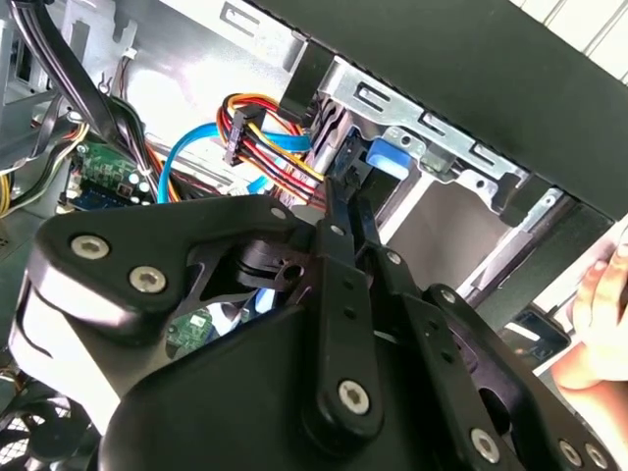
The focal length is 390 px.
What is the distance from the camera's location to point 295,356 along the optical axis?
75 millimetres

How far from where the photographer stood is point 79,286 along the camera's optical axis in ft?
0.215

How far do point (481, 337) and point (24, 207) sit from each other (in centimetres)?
37.3

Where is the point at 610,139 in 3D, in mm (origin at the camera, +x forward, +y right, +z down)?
(129, 100, -31)

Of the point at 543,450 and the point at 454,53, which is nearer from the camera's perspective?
the point at 543,450

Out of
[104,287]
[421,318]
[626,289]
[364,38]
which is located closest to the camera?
[104,287]

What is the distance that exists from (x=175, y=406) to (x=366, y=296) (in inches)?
1.92

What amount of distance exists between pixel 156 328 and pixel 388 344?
0.167 ft

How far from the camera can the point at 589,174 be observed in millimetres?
135

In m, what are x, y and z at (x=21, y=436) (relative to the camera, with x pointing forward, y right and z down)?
(0.321, -0.244, 0.170)

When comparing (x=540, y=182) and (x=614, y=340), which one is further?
(x=614, y=340)

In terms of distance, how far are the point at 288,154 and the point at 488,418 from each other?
112 millimetres

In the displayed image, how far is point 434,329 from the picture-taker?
92mm

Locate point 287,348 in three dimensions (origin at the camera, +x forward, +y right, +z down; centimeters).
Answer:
(7.6, -0.5, 2.3)

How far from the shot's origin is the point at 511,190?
0.146 meters

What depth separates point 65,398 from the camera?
0.346 meters

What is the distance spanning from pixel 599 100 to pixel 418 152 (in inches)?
2.28

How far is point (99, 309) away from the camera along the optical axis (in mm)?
66

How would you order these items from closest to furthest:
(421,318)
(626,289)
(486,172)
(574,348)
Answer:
(421,318)
(486,172)
(626,289)
(574,348)

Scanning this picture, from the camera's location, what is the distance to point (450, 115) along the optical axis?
12.5 centimetres

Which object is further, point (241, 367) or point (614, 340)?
point (614, 340)

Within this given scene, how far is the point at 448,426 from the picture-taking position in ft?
0.220

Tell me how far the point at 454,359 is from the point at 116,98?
23.6 centimetres
